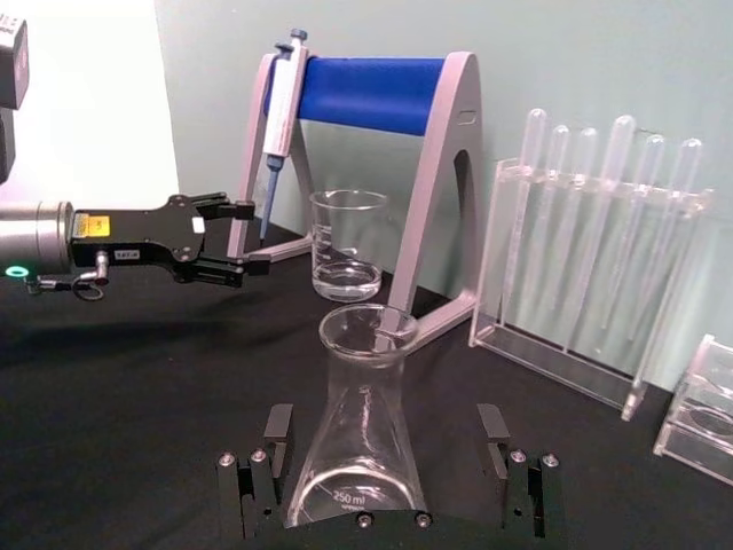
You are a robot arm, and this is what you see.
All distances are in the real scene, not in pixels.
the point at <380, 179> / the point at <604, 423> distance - 383 mm
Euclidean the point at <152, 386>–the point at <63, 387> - 73 mm
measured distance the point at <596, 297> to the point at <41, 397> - 497 mm
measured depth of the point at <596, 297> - 433 mm
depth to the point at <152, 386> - 379 mm
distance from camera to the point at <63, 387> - 374 mm
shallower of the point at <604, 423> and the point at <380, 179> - the point at <604, 423>
